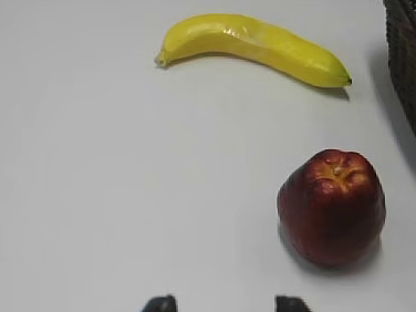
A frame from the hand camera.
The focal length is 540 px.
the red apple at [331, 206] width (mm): 73
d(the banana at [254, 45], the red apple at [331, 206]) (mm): 229
